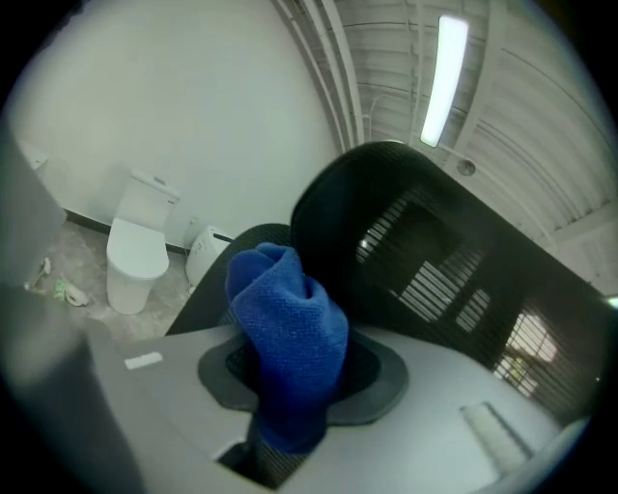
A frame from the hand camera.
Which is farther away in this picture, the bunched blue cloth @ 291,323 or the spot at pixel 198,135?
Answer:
It's the spot at pixel 198,135.
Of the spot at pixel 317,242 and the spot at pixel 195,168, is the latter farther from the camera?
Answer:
Yes.
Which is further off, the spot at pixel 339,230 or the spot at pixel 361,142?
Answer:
The spot at pixel 361,142.
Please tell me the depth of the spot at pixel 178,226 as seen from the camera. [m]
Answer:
I'd say 1.225 metres.
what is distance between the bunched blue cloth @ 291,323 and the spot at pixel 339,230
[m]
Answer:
That's roughly 0.066 metres.
